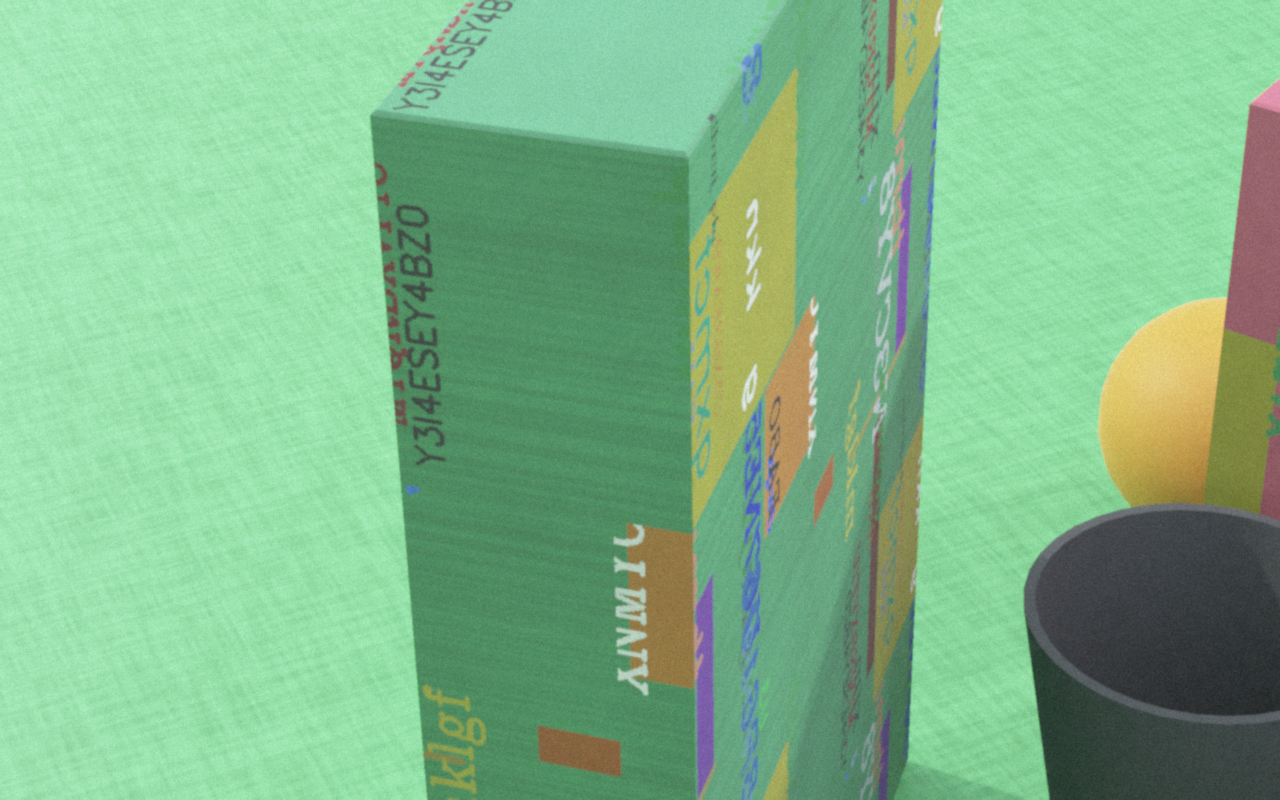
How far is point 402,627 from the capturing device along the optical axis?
800 mm

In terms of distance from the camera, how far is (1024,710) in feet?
2.506

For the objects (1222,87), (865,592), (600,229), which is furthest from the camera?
(1222,87)

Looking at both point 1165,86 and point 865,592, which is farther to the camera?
point 1165,86

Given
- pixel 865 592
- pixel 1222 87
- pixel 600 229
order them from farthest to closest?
pixel 1222 87 → pixel 865 592 → pixel 600 229

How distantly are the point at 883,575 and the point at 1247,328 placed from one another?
0.117 m

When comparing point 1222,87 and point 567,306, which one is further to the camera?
point 1222,87

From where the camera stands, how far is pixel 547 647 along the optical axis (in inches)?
19.54

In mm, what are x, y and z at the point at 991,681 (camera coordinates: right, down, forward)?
(100, 80, 775)

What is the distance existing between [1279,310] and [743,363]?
24.3 cm

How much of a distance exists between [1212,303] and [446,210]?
0.412 m

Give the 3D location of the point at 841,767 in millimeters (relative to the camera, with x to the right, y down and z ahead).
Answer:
(48, 87, 648)

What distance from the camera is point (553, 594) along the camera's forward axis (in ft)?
1.605

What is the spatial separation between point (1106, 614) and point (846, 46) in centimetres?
23.5

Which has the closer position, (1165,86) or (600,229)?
(600,229)

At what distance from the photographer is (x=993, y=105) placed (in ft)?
3.500

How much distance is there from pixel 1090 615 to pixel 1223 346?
0.254 feet

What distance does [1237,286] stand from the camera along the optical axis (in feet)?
2.263

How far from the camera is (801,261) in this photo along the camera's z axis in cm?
52.1

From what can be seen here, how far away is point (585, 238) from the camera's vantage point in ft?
1.461

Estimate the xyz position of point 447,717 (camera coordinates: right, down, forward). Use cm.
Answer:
(-3.6, 6.0, 51.4)

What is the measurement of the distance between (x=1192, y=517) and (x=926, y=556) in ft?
0.436

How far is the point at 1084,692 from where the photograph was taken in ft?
2.128
